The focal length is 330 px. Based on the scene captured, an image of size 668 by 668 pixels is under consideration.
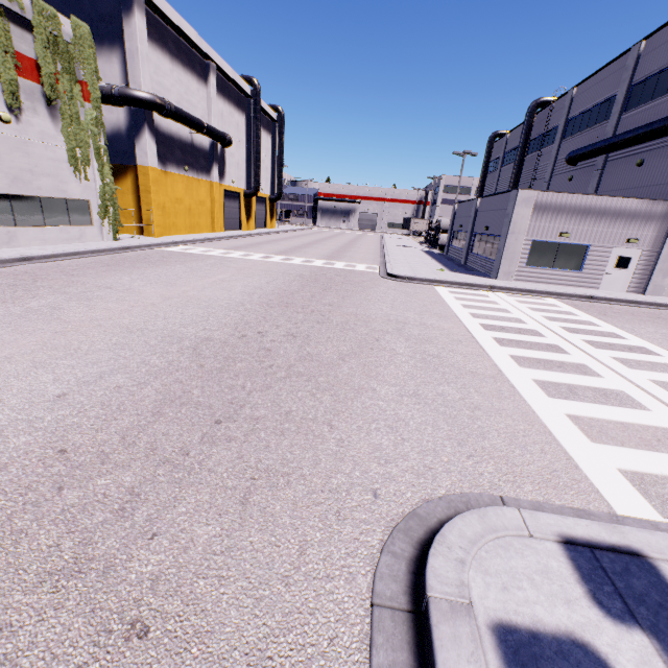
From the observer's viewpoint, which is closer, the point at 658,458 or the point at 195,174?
the point at 658,458

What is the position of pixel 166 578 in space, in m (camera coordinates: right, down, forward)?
(-1.40, 2.04, 2.79)

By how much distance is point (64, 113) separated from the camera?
57.0 feet

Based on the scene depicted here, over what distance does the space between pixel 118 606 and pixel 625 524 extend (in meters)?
4.95

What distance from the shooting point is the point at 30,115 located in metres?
15.9

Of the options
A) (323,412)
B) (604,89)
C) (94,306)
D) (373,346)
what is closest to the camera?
(323,412)

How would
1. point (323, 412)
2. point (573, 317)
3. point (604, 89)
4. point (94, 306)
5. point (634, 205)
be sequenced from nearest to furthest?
point (323, 412)
point (94, 306)
point (573, 317)
point (634, 205)
point (604, 89)

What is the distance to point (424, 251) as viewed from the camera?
3600cm

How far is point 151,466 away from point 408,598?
10.1ft

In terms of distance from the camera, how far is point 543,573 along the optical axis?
2.83 m

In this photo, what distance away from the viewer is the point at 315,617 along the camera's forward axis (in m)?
2.61

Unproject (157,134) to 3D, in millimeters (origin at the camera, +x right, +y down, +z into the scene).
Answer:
(-13308, -15036, 25125)

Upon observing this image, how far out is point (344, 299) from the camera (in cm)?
1288

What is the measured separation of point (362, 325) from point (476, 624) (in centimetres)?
785

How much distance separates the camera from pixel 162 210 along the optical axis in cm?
2680

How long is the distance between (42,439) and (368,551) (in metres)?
4.21

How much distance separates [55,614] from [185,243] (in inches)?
1029

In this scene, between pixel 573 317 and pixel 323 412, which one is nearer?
pixel 323 412

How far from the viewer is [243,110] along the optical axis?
39.1 m

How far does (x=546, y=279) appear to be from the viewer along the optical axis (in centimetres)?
1933

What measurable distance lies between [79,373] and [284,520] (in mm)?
4806

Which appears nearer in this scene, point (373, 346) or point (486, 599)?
point (486, 599)

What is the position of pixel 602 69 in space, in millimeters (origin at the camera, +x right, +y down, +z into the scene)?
(20406, -20089, 25359)
